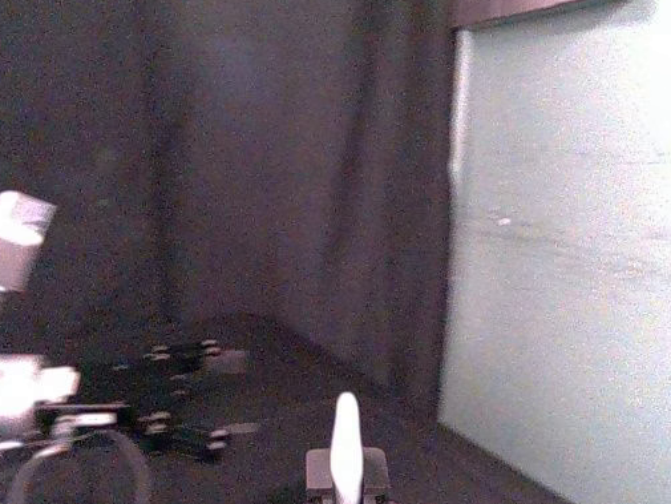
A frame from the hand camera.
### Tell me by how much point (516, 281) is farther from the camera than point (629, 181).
150 millimetres

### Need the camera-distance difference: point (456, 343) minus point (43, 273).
222 millimetres

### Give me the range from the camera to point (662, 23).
637 millimetres

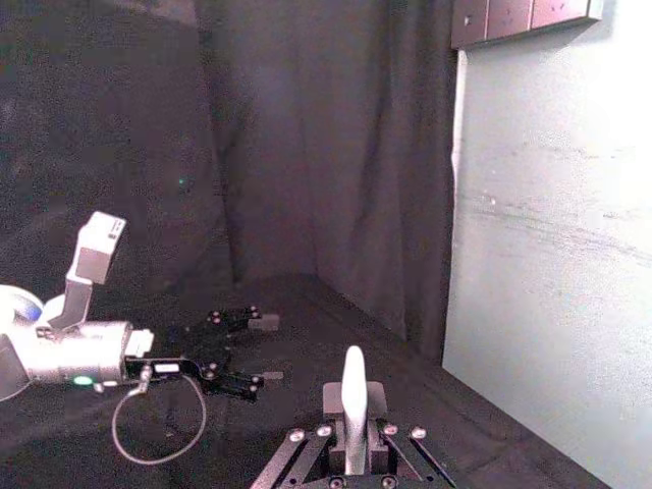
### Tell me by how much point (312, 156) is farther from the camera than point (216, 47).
123 millimetres

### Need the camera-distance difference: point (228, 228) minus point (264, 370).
271 millimetres

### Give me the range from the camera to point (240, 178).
809 millimetres

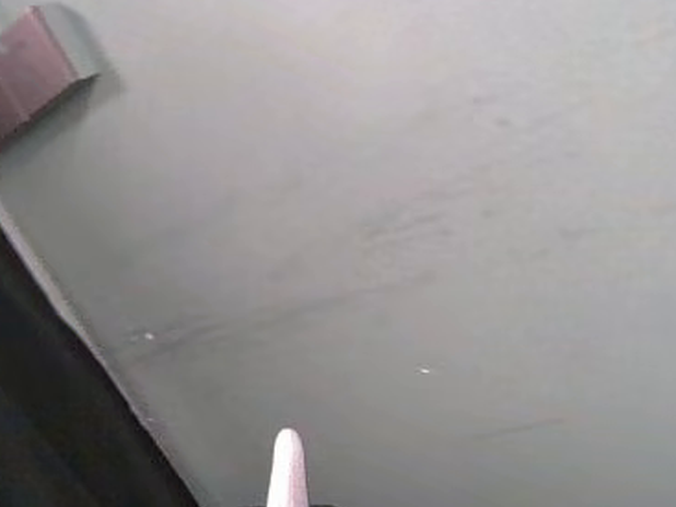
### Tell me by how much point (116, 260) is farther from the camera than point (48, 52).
151 millimetres

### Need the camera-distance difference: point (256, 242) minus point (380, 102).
111 millimetres

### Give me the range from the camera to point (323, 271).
767 millimetres

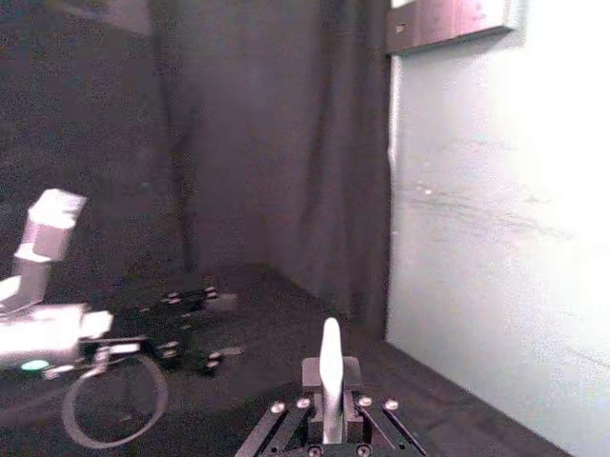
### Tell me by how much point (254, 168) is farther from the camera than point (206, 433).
446 millimetres

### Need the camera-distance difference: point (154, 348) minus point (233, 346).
-200 millimetres

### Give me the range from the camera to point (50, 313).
343 millimetres

